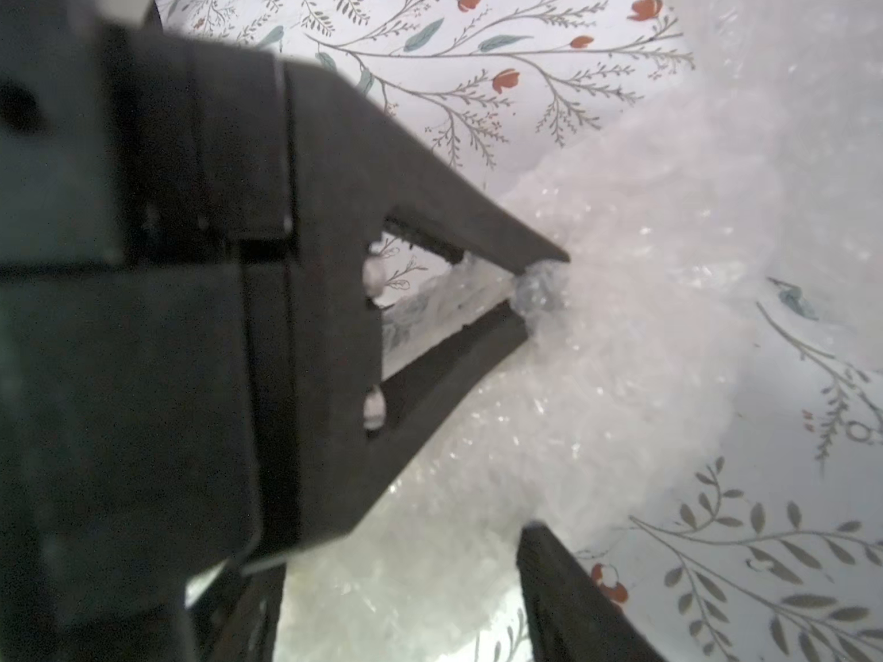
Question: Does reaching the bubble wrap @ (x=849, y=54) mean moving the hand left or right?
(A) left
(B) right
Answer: (B) right

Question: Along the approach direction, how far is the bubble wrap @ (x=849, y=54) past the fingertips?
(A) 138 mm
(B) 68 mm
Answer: (B) 68 mm

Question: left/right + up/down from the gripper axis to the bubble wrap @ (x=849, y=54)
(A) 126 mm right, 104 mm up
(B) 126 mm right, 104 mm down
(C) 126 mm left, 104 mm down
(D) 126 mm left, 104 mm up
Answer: (A) 126 mm right, 104 mm up

